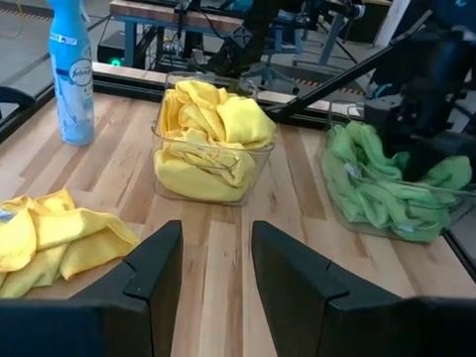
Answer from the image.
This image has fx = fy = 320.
I want to know the distance between the gripper fingertips and the green towel at (404, 207). In centimeters, please. No need to be exact. Leave out the unit.

44

What is the projected distance from the fingertips to the yellow microfiber towel at (41, 239) along the approach direction? In centimeters, please. No need to be exact. Leave out the unit.

22

Given the wrist camera frame, should the end effector be moved up or down to point directly at the yellow microfiber towel at (41, 239)?

down

State the lateral offset of the yellow microfiber towel at (41, 239) with respect to the gripper tips. In centimeters, please. No need to be exact. Leave out the unit. Positive means right.

-18

